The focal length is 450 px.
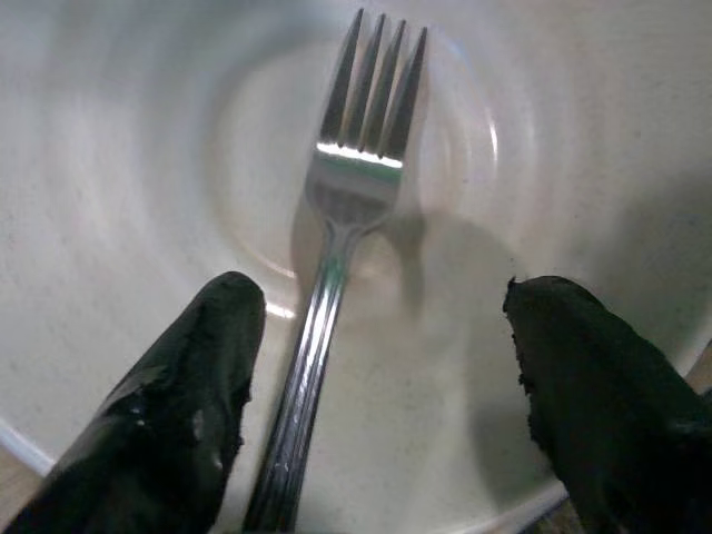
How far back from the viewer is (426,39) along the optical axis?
13.1cm

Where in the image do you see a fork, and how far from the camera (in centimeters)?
[339,239], 12.1 centimeters

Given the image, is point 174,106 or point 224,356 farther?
point 174,106

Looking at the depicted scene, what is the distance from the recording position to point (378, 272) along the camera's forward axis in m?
0.136

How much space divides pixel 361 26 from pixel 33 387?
12.8cm

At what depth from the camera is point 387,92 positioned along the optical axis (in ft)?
0.415

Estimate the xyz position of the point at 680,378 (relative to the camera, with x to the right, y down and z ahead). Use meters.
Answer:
(0.048, 0.017, 0.065)

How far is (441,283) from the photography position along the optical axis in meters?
0.135

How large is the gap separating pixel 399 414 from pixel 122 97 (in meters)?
0.116

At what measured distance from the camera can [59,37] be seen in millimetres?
115

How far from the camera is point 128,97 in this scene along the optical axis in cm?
12.4

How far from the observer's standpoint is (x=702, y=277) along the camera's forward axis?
0.104 meters

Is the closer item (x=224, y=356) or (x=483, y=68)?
(x=224, y=356)

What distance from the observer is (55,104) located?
0.390 feet

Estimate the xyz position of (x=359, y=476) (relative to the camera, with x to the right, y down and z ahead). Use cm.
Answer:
(0.1, 5.4, 11.2)

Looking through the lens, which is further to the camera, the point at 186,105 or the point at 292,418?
the point at 186,105

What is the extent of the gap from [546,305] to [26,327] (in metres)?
0.123

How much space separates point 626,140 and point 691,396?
0.083 m
